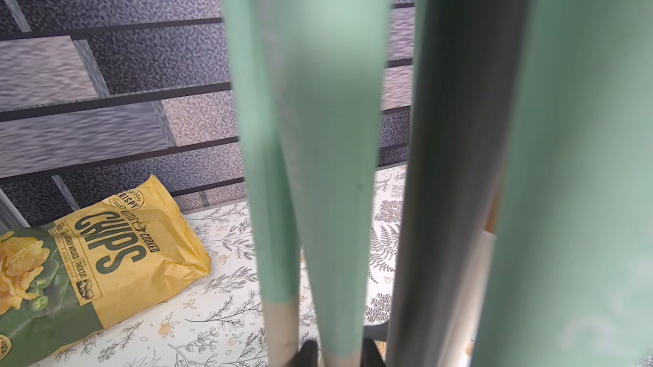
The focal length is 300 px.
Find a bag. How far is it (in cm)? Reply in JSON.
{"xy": [52, 282], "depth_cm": 33.6}
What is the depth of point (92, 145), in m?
0.478
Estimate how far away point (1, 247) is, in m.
0.347
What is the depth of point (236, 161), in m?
0.574
